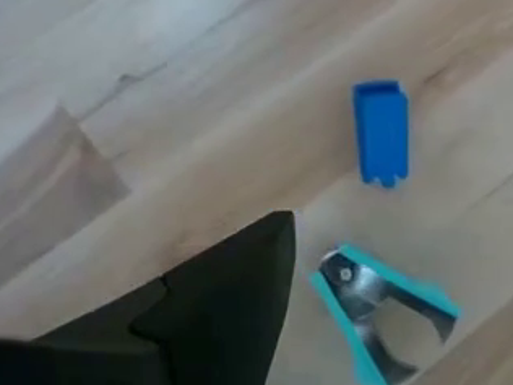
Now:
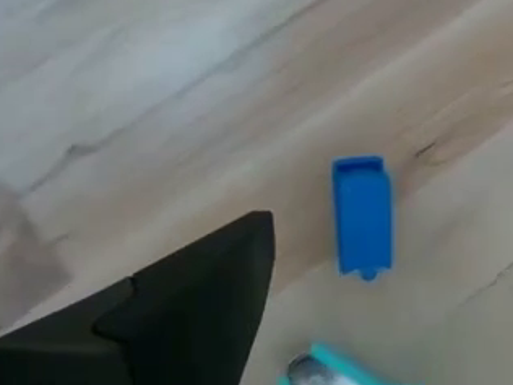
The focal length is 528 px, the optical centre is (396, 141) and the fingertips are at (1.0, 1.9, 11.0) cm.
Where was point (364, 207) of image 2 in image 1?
[383, 124]
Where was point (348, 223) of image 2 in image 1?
[369, 138]
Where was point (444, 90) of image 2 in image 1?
[451, 21]
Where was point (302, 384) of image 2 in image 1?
[333, 275]
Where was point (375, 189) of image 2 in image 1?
[393, 108]
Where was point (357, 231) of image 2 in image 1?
[378, 146]
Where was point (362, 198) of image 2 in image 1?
[382, 117]
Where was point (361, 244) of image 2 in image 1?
[383, 154]
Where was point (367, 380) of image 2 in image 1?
[388, 273]
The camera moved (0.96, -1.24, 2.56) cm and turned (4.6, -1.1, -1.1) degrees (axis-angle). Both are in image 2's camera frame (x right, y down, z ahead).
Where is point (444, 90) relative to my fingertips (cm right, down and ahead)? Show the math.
In image 1: (451, 21)
Lens distortion: small
Without the rotation = (451, 21) rotated by (-4.6, 1.1, 1.1) degrees = (462, 66)
Shift in y = 66 - 90 = -24 px
Pixels from centre = 66 - 141 = -75 px
Depth = (focal length * move down - pixels from centre * move ahead) / shift = (528 * (-1.24) - (-75) * 2.56) / (-24) = (-654.72 - (-192)) / (-24) = -462.72 / (-24) = 19.3 cm
Right of the camera = (x - centre x) * depth / focal length = (444 - 396) * 19.3 / 528 = 1.8 cm
Down from the camera = (y - centre y) * depth / focal length = (90 - 141) * 19.3 / 528 = -1.9 cm
Offset = (right, down, depth) - fingertips = (1.8, -1.9, 19.3) - (1.0, 1.9, 11.0) = (0.8, -3.8, 8.3) cm
Between the fingers? no
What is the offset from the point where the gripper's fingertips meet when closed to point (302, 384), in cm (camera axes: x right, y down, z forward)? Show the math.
In image 1: (333, 275)
Lens distortion: small
Without the rotation = (333, 275) rotated by (-4.6, 1.1, 1.1) degrees = (339, 320)
Shift in y = 320 - 384 = -64 px
Pixels from centre = 320 - 141 = 179 px
Depth = (focal length * move down - pixels from centre * move ahead) / shift = (528 * (-1.24) - 179 * 2.56) / (-64) = (-654.72 - 458.24) / (-64) = -1112.96 / (-64) = 17.4 cm
Right of the camera = (x - centre x) * depth / focal length = (302 - 396) * 17.4 / 528 = -3.1 cm
Down from the camera = (y - centre y) * depth / focal length = (384 - 141) * 17.4 / 528 = 8.0 cm
Offset = (right, down, depth) - fingertips = (-3.1, 8.0, 17.4) - (1.0, 1.9, 11.0) = (-4.1, 6.1, 6.4) cm
Between the fingers? no
